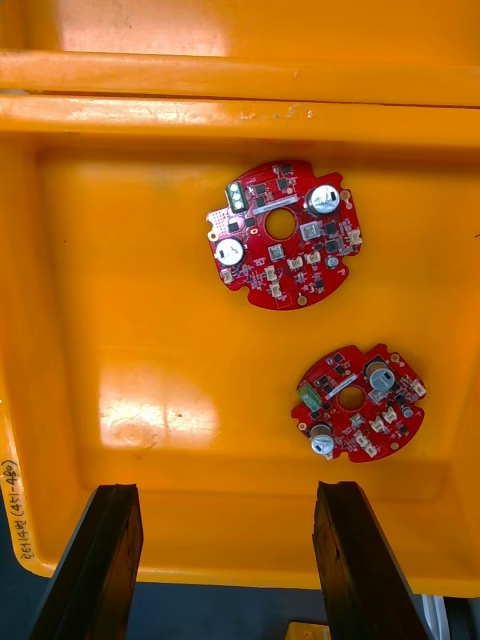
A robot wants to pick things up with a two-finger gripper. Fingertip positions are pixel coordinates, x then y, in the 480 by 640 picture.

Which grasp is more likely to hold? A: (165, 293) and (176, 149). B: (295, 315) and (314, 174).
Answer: B

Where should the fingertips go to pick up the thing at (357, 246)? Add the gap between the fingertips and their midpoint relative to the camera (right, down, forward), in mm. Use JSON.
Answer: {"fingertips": [[282, 313], [306, 174]], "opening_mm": 90, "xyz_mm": [40, -40, 251]}

